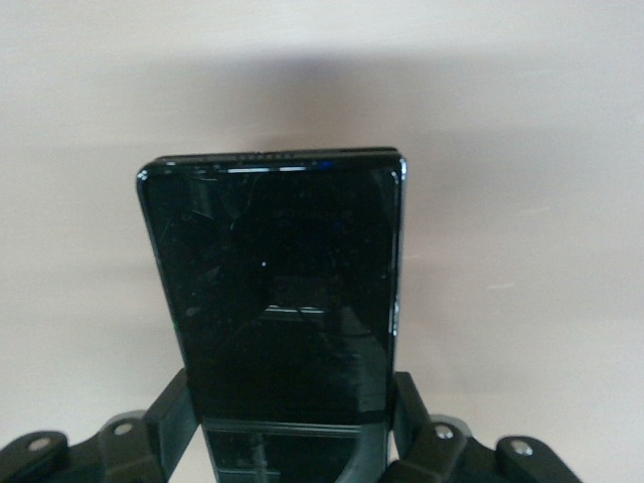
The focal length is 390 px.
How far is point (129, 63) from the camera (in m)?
0.163
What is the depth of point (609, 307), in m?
0.209
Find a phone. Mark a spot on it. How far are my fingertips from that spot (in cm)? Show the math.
Where the fingertips would meet: pixel (298, 384), depth ≈ 16.4 cm
Phone: pixel (276, 246), depth ≈ 11.2 cm
Ahead = object depth - fingertip depth = 11.2 - 16.4 = -5.2 cm
Right of the fingertips ≈ -0.3 cm
Down from the fingertips ≈ -5.9 cm
Distance = √(ahead² + right² + down²) = √((-5.2)² + (-0.3)² + (-5.9)²) = 7.9 cm
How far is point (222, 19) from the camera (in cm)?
15.5
